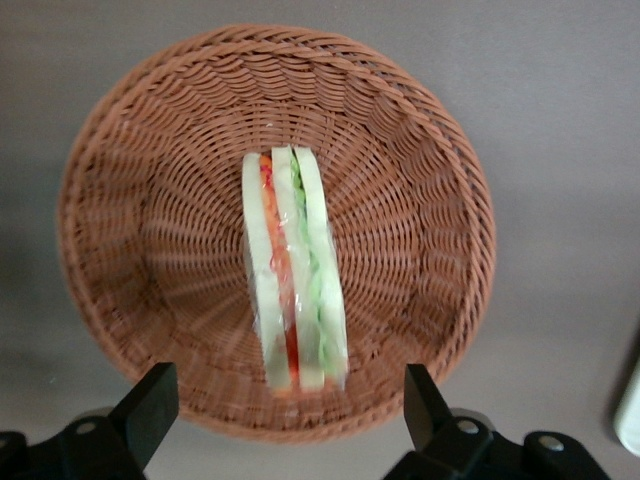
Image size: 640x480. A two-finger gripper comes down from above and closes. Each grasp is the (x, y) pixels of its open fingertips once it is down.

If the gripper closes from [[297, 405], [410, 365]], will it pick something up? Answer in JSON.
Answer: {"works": false, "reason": "misses"}

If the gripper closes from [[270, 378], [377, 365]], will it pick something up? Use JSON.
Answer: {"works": false, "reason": "off_balance"}

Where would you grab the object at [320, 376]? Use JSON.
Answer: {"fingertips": [[243, 272], [355, 251]]}

